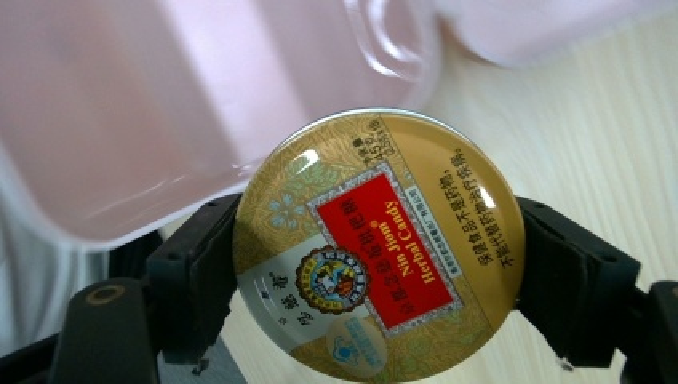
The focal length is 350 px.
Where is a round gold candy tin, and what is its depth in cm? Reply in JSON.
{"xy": [379, 240], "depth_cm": 7.0}
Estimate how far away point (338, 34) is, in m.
0.231
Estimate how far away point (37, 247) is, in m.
0.275
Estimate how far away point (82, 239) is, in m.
0.259
